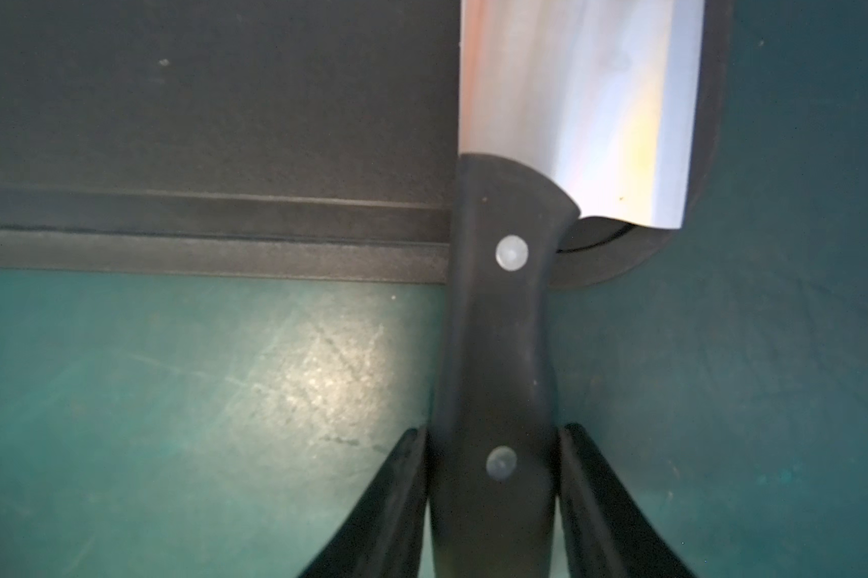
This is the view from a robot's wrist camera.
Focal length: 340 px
the board near (x=209, y=101) left-right relation to gripper: left
axial distance tip to the board near (x=209, y=101): 0.04 meters
